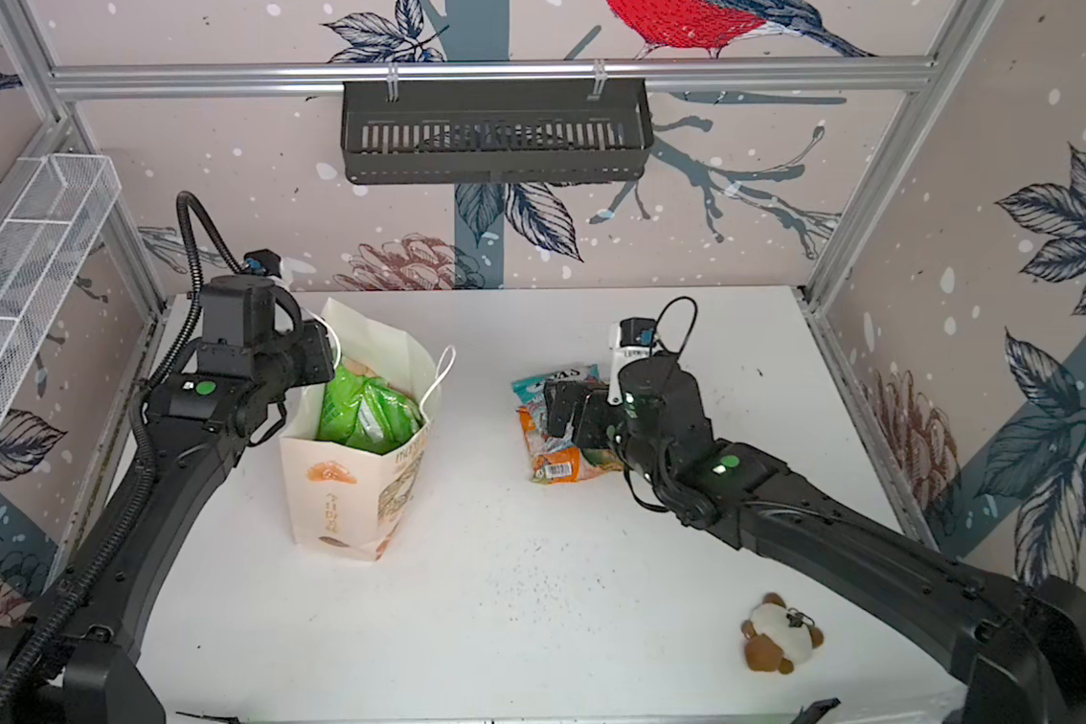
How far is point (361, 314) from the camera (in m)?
0.84
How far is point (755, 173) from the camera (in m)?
1.09
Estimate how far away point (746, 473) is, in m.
0.59
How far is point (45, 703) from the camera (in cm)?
44.4
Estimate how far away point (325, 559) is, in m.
0.92
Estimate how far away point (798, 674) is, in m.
0.82
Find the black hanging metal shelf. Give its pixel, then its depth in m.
(450, 136), 1.070 m
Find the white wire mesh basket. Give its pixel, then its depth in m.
(67, 197), 0.934 m
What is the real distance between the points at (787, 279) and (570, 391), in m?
0.72
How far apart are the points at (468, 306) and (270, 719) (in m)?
0.72
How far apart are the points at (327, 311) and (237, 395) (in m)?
0.30
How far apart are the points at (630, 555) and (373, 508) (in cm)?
36.8
